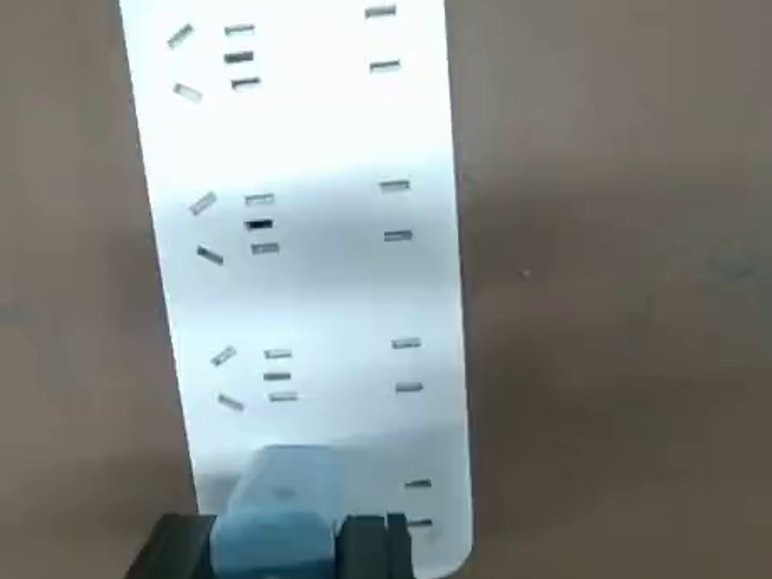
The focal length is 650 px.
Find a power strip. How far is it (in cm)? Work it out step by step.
Location: (301, 235)
Edge pixels: (157, 263), (459, 245)
Span in pixels = √((459 - 157)² + (263 - 245)²) = 303 px
Real span ≈ 8.1 cm
Distance from the camera = focal length × real span / span in pixels = 650 × 8.1 / 303 = 17.4 cm
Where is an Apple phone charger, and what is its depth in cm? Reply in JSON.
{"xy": [277, 564], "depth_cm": 13.2}
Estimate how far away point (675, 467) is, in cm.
20.4
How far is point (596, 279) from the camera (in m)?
0.191
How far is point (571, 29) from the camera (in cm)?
17.4
